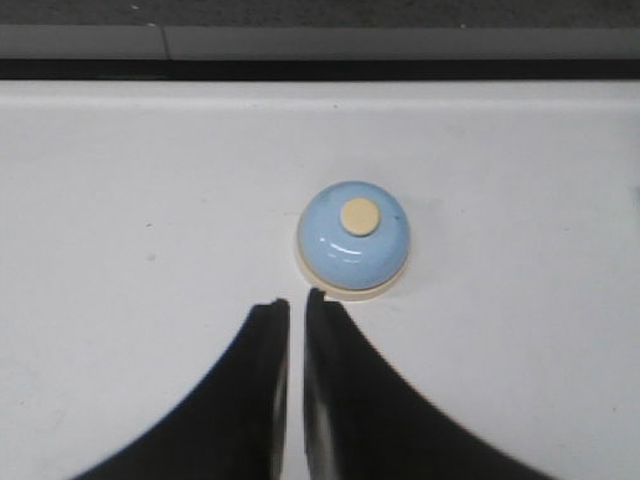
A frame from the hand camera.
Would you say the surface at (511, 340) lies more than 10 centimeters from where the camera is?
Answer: yes
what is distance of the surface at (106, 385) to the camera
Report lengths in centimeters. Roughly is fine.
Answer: 31 centimeters
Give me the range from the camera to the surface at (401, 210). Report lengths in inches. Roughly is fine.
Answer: 13 inches
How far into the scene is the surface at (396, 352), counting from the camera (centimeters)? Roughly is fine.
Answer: 32 centimeters
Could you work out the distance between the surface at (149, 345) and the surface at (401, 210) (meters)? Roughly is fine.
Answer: 0.15 meters
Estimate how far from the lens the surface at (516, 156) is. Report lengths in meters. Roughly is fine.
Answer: 0.37 meters
